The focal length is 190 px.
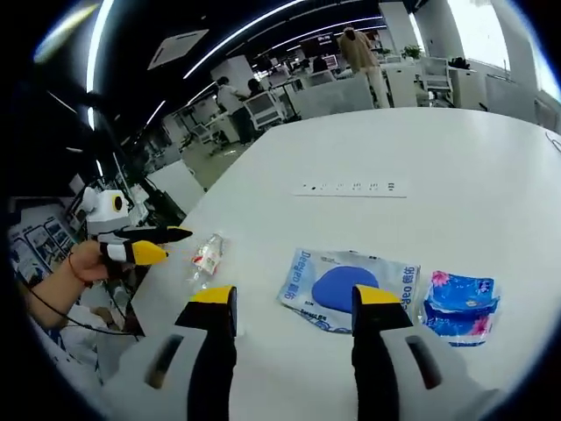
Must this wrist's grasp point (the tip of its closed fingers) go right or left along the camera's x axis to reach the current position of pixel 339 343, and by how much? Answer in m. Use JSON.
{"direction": "right", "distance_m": 0.058}

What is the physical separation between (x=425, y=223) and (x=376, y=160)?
0.810ft

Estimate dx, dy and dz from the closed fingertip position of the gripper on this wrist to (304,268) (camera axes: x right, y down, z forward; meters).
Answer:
(0.012, 0.056, 0.174)

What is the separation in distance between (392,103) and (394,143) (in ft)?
8.428

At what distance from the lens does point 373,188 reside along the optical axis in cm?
39.7

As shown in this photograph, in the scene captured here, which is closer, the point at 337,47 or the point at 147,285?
the point at 147,285

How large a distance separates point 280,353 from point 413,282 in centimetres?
22.4

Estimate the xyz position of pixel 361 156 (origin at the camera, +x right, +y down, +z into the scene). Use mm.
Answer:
(208, -139, 505)

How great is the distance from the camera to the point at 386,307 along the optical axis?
0.237 feet

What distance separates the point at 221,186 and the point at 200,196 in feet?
5.285

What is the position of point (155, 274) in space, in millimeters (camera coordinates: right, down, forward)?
(-468, 244, 479)

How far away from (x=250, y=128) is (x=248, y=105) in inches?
36.06

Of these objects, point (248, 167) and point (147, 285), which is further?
point (248, 167)

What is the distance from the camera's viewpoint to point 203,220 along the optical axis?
58.9 centimetres

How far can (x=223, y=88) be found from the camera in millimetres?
2950

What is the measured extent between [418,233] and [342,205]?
17.9cm

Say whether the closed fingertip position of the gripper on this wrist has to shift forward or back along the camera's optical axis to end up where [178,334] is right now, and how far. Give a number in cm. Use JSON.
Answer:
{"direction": "back", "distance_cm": 8.1}

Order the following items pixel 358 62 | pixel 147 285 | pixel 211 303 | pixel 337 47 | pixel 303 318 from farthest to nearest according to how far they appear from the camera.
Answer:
pixel 337 47, pixel 358 62, pixel 147 285, pixel 303 318, pixel 211 303

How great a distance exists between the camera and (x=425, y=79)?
1698 millimetres

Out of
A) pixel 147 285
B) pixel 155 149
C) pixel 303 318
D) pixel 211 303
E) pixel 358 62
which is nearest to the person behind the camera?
pixel 211 303

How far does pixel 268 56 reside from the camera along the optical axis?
2563 millimetres

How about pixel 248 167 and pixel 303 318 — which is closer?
pixel 303 318

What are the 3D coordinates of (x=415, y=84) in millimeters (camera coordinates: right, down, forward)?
(1953, -1860, 1930)

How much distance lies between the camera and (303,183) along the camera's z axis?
1.691 ft

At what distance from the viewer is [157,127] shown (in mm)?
4106

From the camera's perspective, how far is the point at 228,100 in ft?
10.153

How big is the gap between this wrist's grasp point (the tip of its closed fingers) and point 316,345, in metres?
0.176
